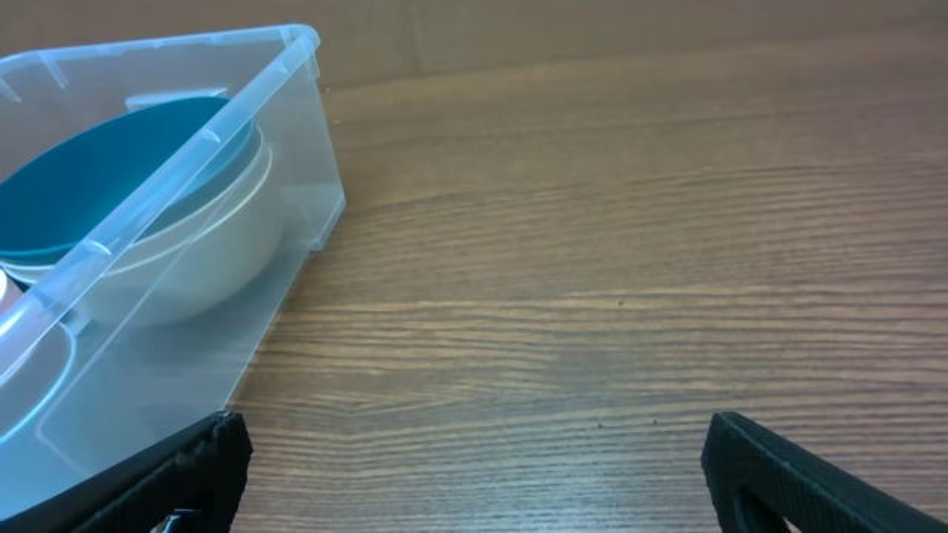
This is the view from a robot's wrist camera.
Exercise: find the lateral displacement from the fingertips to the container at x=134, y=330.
15.0cm to the left to line up with the container at x=134, y=330.
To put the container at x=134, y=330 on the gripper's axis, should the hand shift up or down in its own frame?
For pointing at the container at x=134, y=330, the required vertical shift in the end effector's frame is down.
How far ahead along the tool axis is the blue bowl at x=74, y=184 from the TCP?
Roughly 25.3cm.
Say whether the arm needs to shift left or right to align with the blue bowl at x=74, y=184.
left
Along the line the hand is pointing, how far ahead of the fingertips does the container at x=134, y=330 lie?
Roughly 10.7cm ahead of the tips.
